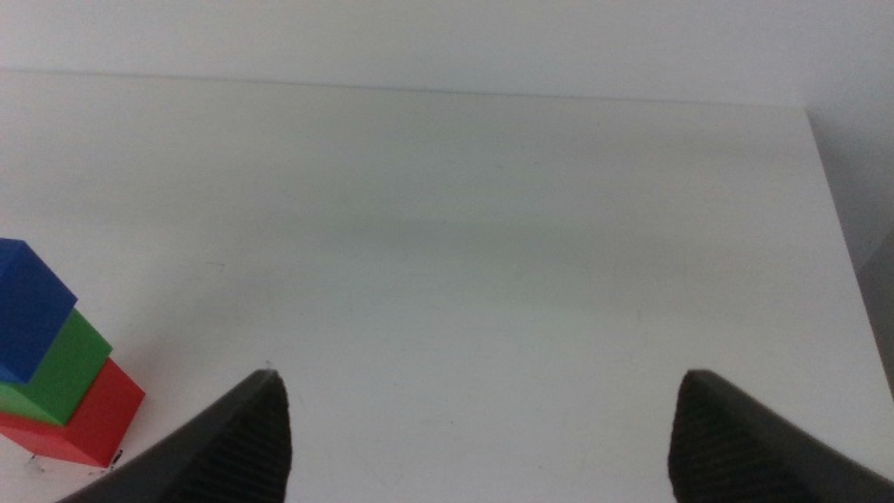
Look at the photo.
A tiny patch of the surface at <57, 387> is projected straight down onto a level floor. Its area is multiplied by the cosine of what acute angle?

89°

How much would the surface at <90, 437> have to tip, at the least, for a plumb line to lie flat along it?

1°

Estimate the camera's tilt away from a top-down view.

39°

